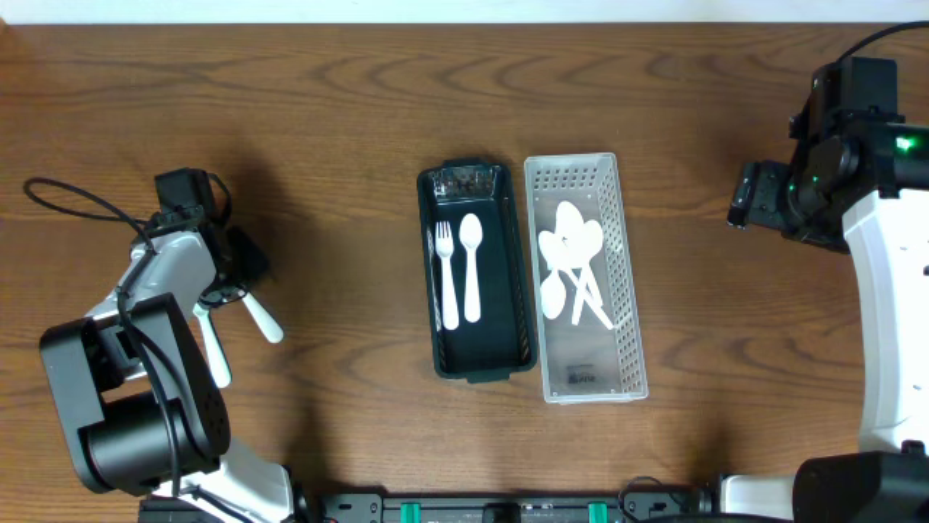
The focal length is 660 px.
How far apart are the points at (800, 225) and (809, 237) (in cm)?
2.5
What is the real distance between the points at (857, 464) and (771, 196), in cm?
30.5
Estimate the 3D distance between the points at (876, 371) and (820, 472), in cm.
8.0
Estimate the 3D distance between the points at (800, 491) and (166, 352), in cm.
46.9
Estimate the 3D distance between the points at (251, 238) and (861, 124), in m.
0.679
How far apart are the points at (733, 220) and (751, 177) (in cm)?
4.6
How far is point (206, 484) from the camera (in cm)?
52.9
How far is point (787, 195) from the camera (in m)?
0.616
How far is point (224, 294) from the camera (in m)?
0.843
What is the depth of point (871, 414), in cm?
43.8
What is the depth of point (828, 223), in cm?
59.3
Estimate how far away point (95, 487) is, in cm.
46.4
